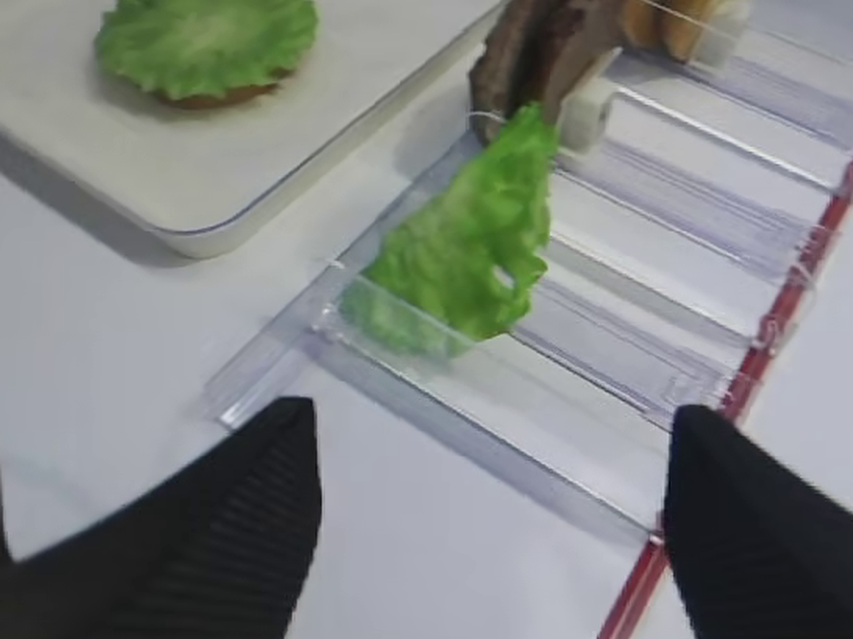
[request] Is 80 millimeters more than the distance from the fingertips to the cabbage located at column 471, row 236?
a: Yes b: No
[reply] b
